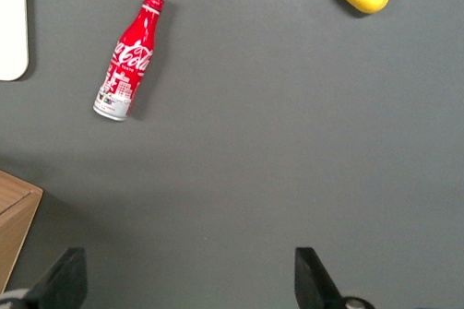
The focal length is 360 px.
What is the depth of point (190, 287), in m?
0.642
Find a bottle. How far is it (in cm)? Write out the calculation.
Location: (134, 51)
Endpoints: (115, 50), (148, 63)
Apparent size = sqrt((148 - 115)^2 + (63 - 50)^2) = 35 px
Real size: about 5.0 cm
Distance = focal length * real size / apparent size = 360 * 5.0 / 35 = 51.4 cm
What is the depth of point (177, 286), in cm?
64.1
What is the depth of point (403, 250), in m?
0.625
